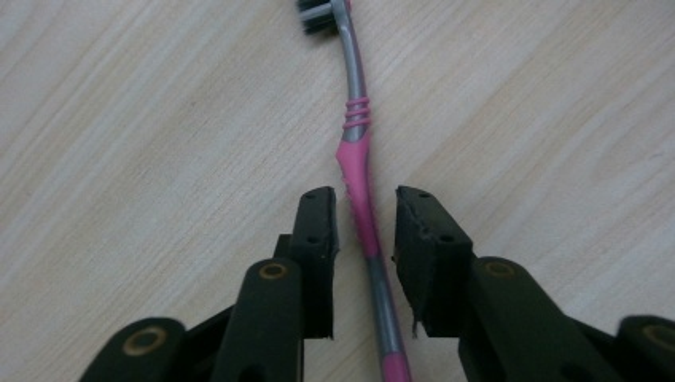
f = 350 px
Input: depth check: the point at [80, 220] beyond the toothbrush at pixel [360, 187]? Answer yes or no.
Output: Yes
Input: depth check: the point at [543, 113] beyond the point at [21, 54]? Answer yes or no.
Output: No
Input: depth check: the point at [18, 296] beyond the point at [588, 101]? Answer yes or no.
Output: Yes
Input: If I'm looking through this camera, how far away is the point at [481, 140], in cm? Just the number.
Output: 11.8
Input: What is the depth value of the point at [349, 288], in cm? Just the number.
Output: 12.3
